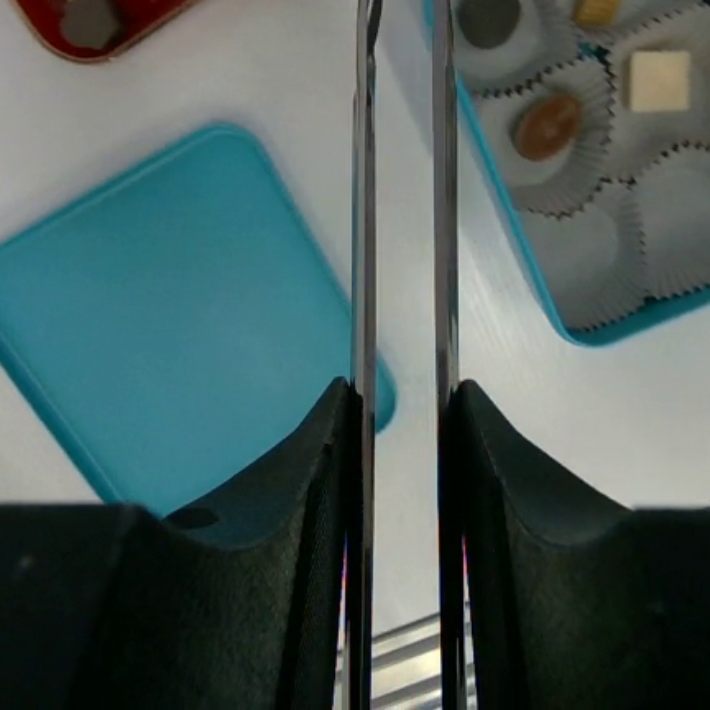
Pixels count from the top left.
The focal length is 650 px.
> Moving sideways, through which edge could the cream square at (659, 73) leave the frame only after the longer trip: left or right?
Left.
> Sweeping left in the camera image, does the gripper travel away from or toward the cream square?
Away from.
